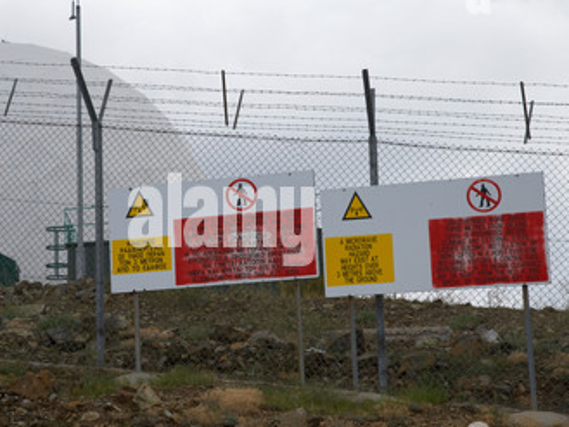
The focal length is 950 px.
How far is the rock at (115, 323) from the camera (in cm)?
1355.5
